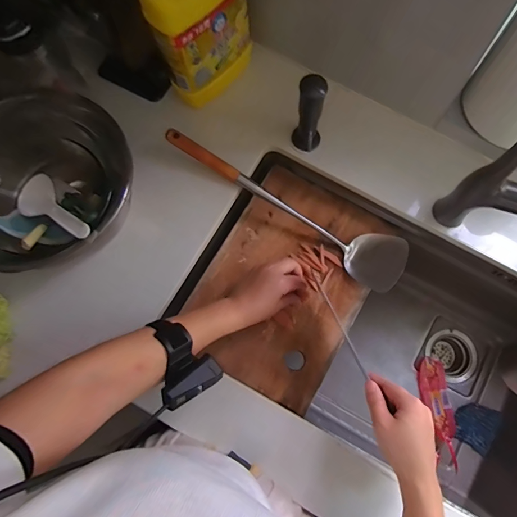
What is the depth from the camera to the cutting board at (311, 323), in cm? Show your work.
Opposite edges: (332, 195), (232, 376)
Actual span across the view ≈ 33.8 cm
Apparent span = √((332 - 232)² + (376 - 195)²) = 207 px
Focal length ≈ 370 px
Depth = focal length · actual span / apparent span = 370 · 33.8 / 207 = 60.4 cm
